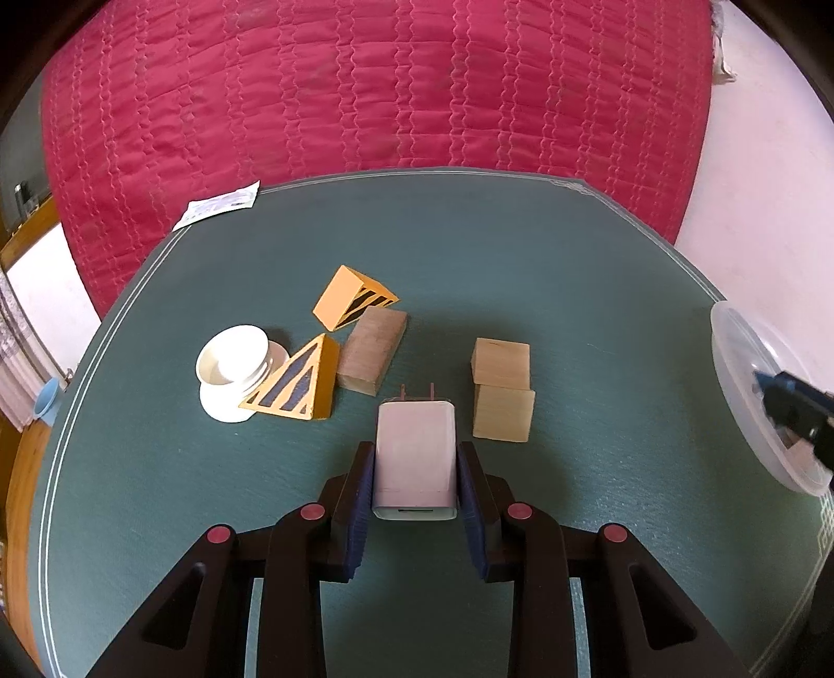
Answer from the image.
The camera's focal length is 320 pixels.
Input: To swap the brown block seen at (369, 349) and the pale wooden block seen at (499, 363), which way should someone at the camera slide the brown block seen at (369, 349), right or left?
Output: right
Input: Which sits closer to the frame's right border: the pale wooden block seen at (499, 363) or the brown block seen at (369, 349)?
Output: the pale wooden block
